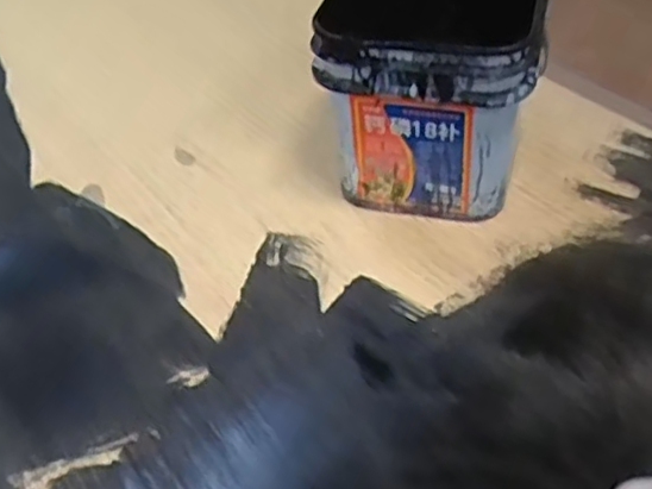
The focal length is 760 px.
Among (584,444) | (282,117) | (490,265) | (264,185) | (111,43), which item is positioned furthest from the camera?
(111,43)

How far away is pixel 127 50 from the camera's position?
105.2 cm

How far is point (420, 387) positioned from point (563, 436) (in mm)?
118

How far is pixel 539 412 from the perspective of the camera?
0.591m

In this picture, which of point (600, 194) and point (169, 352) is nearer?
point (169, 352)

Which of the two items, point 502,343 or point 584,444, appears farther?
point 502,343

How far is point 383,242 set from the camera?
74.3 cm

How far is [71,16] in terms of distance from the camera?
3.638 ft

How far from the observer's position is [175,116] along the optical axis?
36.34 inches

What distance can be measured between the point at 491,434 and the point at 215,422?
220 millimetres

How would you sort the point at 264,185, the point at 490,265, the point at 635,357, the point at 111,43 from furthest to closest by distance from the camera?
the point at 111,43 → the point at 264,185 → the point at 490,265 → the point at 635,357

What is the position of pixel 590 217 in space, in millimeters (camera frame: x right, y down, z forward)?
(264, -27, 744)

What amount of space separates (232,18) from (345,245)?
50.8cm

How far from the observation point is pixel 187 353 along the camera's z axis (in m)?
0.667

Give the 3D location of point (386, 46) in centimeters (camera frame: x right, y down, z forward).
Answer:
(5.1, -16.8, 64.0)

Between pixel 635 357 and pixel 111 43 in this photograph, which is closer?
pixel 635 357

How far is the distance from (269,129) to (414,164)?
228 mm

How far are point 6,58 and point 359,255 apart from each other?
63.2 cm

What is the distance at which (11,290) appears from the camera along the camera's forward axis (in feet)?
2.390

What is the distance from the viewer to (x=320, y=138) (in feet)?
2.848

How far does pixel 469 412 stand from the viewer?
1.956 feet

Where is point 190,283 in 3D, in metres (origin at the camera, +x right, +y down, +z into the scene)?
(-0.128, 0.037, 0.726)

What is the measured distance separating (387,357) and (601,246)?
24.2cm
